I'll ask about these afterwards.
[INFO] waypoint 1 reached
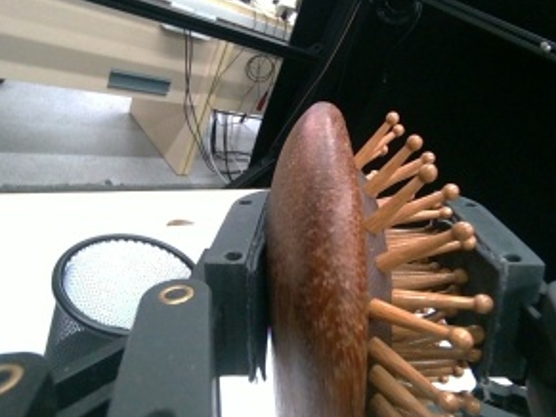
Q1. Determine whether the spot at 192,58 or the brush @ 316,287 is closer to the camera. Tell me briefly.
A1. The brush @ 316,287 is the nearer one.

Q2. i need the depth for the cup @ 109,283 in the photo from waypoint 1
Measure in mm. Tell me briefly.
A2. I'd say 275 mm.

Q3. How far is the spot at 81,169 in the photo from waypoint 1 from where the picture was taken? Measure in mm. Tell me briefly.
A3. Roughly 1583 mm.

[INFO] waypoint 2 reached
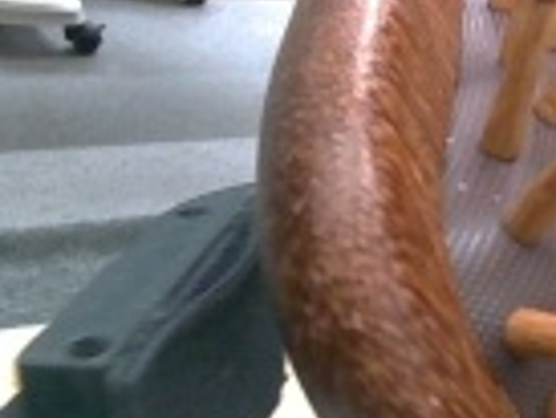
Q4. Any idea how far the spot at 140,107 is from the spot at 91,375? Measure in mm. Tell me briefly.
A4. It comes to 1632 mm.

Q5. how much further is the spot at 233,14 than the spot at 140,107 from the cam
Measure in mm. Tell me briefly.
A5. Looks like 368 mm.

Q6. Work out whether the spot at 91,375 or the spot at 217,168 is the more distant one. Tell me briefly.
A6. I'd go with the spot at 217,168.

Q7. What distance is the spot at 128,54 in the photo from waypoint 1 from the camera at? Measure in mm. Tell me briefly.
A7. 1387 mm, roughly.

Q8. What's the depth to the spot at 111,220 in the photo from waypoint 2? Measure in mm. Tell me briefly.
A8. That's 1398 mm.

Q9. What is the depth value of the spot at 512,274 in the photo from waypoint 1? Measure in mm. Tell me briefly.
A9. Around 72 mm.

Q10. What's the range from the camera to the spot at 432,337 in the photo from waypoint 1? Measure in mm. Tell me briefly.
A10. It's about 81 mm away.

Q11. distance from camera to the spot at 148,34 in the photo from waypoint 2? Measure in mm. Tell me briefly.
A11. It's about 1920 mm away.

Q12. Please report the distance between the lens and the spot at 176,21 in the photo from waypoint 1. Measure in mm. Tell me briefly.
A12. Depth: 1066 mm.

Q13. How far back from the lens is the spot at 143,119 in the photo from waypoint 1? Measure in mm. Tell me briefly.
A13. Its depth is about 2006 mm.

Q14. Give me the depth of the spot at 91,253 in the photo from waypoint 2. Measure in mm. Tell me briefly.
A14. Around 1333 mm.

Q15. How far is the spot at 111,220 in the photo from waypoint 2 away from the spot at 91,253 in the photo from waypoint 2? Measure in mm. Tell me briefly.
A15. It comes to 80 mm.

